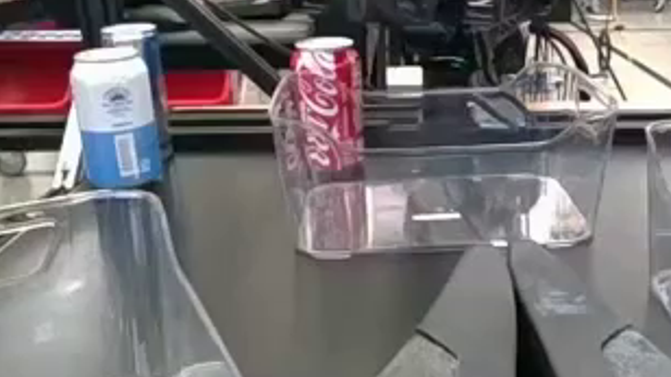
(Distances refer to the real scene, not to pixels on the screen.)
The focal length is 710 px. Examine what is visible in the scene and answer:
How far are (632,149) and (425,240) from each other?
0.306m

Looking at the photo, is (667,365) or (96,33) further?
(96,33)

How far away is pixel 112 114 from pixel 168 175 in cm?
9.6

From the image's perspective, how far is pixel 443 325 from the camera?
76 mm

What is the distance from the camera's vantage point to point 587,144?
19.66 inches

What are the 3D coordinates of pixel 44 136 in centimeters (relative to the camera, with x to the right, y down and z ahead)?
(-31.4, -5.8, 81.4)

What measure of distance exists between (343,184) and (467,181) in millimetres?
90

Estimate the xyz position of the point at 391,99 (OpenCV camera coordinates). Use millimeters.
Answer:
(44, -68, 536)

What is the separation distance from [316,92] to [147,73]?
231 mm

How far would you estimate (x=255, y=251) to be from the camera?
0.546 m

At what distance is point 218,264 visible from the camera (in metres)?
0.531

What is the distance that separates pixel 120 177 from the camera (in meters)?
0.667

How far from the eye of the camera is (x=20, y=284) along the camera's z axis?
0.509 meters

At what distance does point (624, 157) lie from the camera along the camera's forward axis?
681mm

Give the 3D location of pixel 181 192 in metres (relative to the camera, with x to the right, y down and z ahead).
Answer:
(-0.138, 0.003, 0.671)

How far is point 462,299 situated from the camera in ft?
0.273

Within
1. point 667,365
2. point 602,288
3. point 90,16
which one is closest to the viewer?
point 667,365

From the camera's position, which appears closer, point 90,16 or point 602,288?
point 602,288

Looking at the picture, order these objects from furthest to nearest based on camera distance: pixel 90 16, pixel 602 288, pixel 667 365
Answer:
1. pixel 90 16
2. pixel 602 288
3. pixel 667 365

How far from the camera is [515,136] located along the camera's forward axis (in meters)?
0.523

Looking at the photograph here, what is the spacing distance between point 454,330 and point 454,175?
0.440m

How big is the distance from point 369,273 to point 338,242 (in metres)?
0.037
